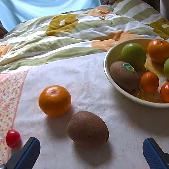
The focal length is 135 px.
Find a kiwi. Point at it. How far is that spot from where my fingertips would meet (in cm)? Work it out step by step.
Where the fingertips would meet: at (91, 139), depth ~ 12.9 cm
Kiwi: at (87, 129), depth ~ 18.0 cm
Ahead = object depth - fingertip depth = 18.0 - 12.9 = 5.1 cm
Right of the fingertips ~ -0.5 cm
Down from the fingertips ~ -0.1 cm
Distance = sqrt(ahead**2 + right**2 + down**2) = sqrt(5.1**2 + (-0.5)**2 + (-0.1)**2) = 5.1 cm
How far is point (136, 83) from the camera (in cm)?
21.5
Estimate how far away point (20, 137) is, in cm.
22.9
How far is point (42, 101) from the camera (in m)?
0.216
